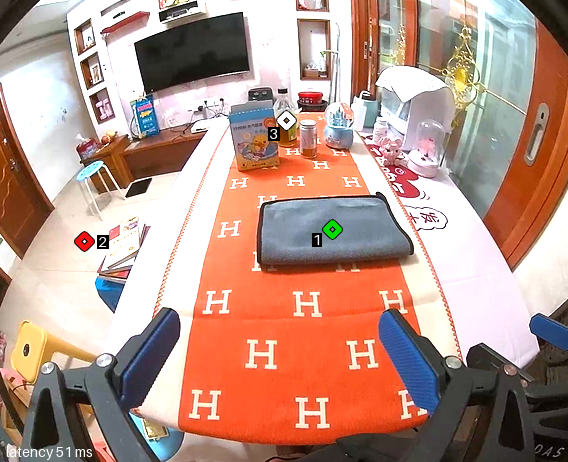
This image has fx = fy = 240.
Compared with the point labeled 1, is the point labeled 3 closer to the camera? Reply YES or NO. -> NO
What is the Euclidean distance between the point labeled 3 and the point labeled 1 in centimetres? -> approx. 43.0 cm
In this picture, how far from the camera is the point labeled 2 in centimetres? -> approx. 160.6 cm
